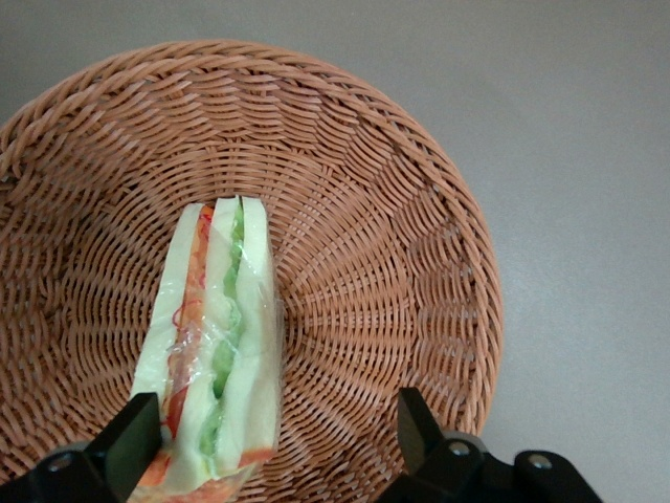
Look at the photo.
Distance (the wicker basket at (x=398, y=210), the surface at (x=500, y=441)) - 17.6 cm
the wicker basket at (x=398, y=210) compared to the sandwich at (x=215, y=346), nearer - the sandwich
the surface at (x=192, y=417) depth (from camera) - 14.2 cm
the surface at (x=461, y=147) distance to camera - 26.0 cm
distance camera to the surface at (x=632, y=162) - 26.5 cm
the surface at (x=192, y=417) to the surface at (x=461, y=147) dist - 21.6 cm
